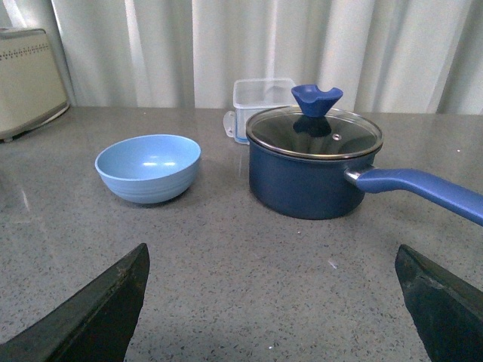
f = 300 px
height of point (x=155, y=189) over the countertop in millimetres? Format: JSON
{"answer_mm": 40}
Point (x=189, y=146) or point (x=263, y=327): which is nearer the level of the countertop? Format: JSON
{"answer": "point (x=263, y=327)"}
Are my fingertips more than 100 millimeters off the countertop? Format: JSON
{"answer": true}
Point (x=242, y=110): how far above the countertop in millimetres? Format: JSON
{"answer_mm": 67}
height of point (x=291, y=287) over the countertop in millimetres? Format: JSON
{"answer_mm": 0}
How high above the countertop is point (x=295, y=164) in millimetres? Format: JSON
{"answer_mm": 77}
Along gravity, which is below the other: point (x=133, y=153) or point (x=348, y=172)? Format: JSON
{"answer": "point (x=133, y=153)"}
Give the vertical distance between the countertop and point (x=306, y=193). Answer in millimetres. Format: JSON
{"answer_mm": 42}
